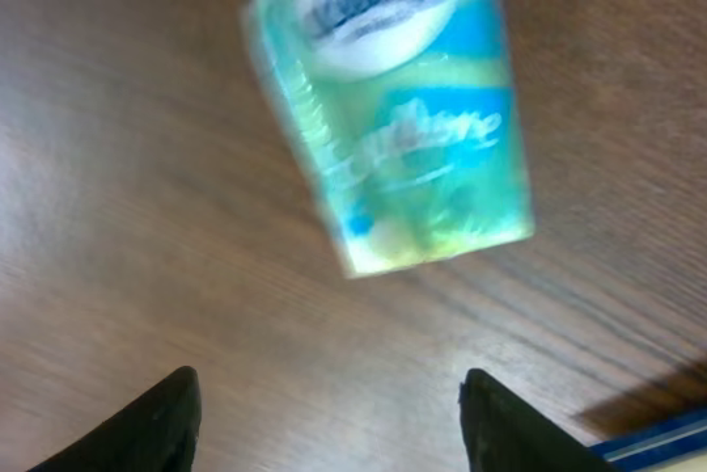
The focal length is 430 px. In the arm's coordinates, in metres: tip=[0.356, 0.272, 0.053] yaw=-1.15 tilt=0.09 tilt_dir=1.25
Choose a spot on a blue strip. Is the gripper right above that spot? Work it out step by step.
Blue strip: pixel (699, 426)
Going straight down, the gripper lands at: (340, 270)
Offset right in the image ≈ 0.138 m
Offset up in the image ≈ -0.057 m
Image right, in the arm's axes = (cos(yaw), sin(yaw)) = (cos(-1.15), sin(-1.15)) = (0.408, -0.913)
Image up, in the arm's axes = (-sin(yaw), cos(yaw)) = (0.913, 0.408)
Move = offset right × image right + offset up × image up = 0.138 × (0.408, -0.913) + (-0.057) × (0.913, 0.408) = (0.004, -0.149) m
Goal = tip + move = (0.356, 0.272) + (0.004, -0.149) = (0.360, 0.123) m
Length of the move = √(0.004² + (-0.149)²) = 0.149 m
Lined up (within 0.02 m)? 0.149 ≥ 0.02, so no
